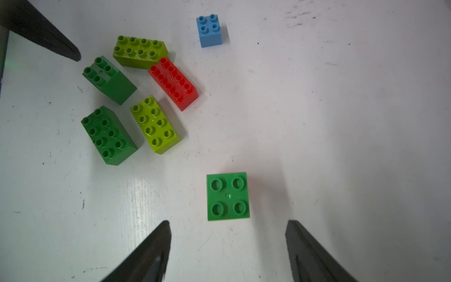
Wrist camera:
Question: If objects in the photo were listed from top to bottom, which of the dark green square or the green square brick near (228, 196) would come later?
Answer: the green square brick

Question: Is it untrue that the dark green square is not right of the green square brick near (228, 196)?
Answer: no

Question: After turning the picture upside down, would the dark green square end up nearer the bottom edge than the green square brick near (228, 196)?
Answer: yes

Question: From the camera's view, to which side is the gripper displaced from the dark green square, left or right?
Answer: right

Question: If they were exactly equal in size, which would fill more of the frame: the green square brick near (228, 196) or the dark green square?
Answer: the green square brick

